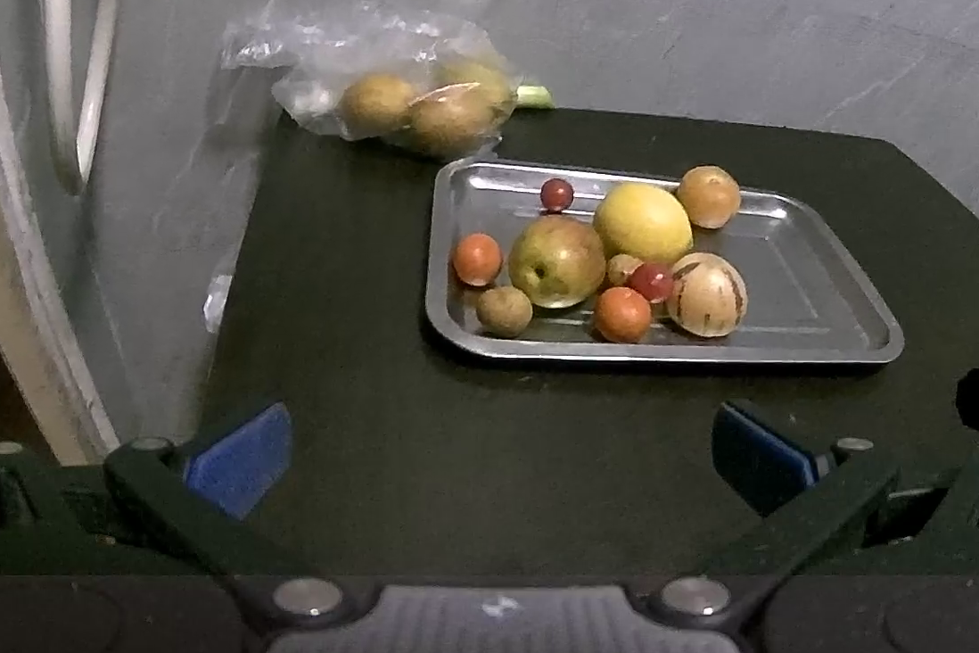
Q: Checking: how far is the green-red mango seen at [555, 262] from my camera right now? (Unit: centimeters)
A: About 34.9 centimeters
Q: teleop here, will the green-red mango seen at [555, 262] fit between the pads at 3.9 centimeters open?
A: No
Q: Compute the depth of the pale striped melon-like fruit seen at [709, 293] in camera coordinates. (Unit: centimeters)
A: About 36.1 centimeters
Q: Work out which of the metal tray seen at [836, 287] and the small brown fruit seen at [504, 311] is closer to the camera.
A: The small brown fruit
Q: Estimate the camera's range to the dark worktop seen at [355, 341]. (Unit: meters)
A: About 0.345 meters
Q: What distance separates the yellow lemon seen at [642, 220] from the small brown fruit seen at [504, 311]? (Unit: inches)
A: About 4.3 inches
